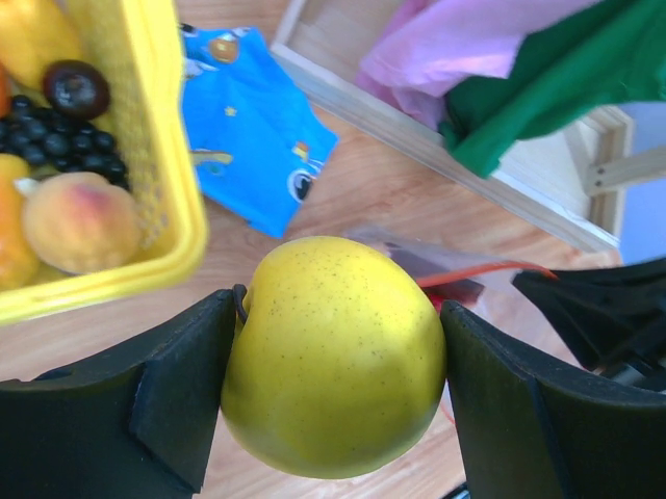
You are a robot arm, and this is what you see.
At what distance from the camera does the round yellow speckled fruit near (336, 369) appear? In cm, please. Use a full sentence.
Seen from the camera, the round yellow speckled fruit near (336, 369) lies at a depth of 10.9 centimeters.

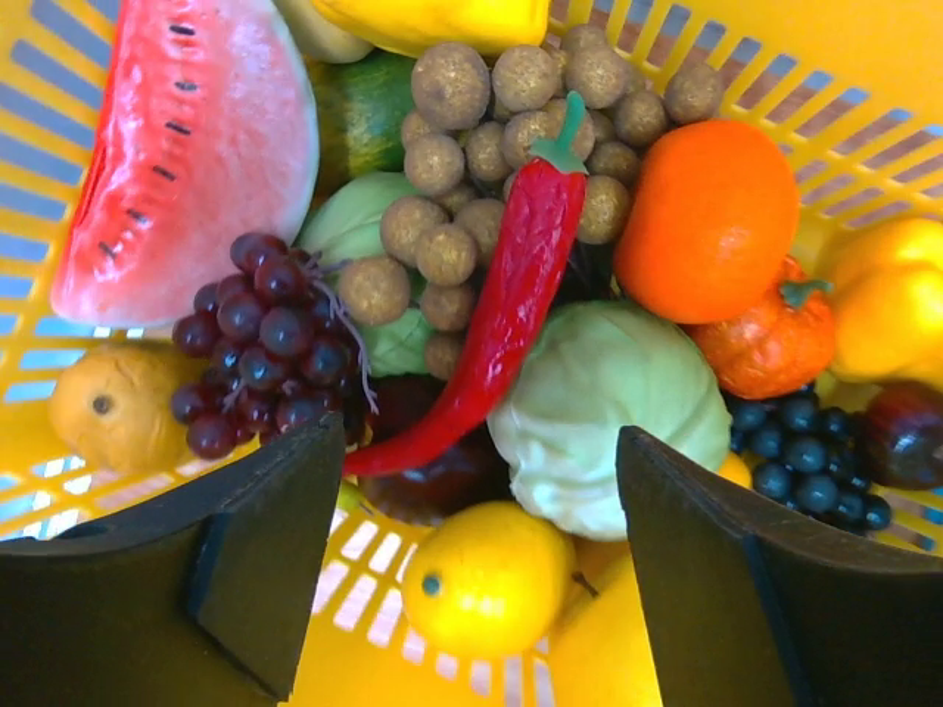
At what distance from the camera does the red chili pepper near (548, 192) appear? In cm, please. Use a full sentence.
Seen from the camera, the red chili pepper near (548, 192) lies at a depth of 18.2 centimeters.

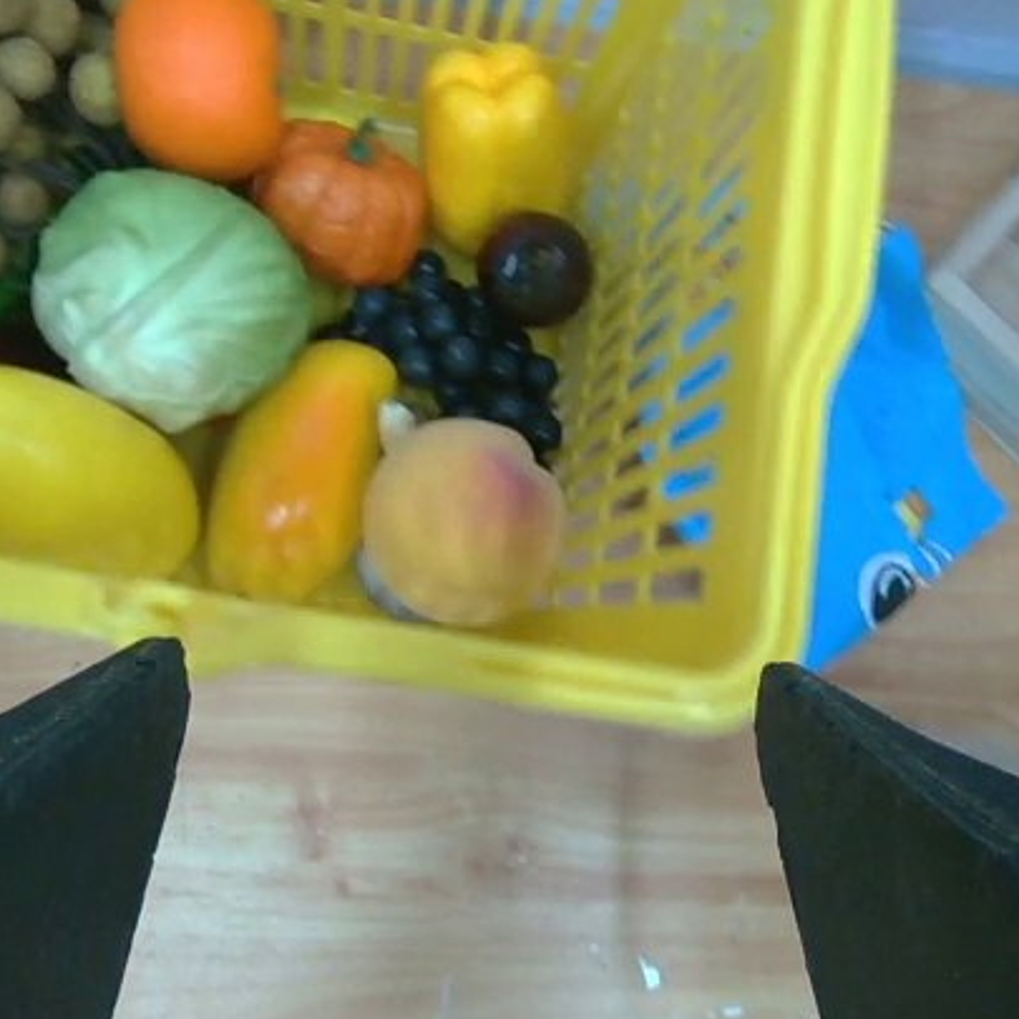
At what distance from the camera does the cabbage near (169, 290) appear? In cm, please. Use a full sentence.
Seen from the camera, the cabbage near (169, 290) lies at a depth of 34.1 centimeters.

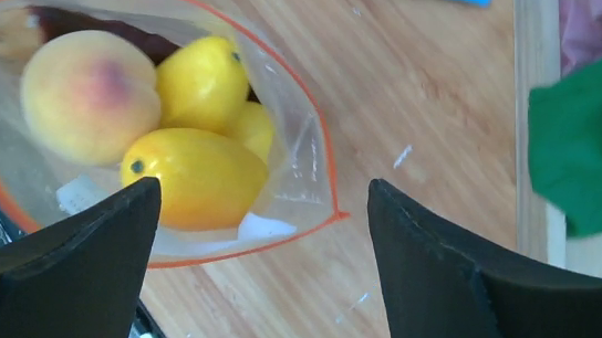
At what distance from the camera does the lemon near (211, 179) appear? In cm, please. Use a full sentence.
Seen from the camera, the lemon near (211, 179) lies at a depth of 24.6 centimeters.

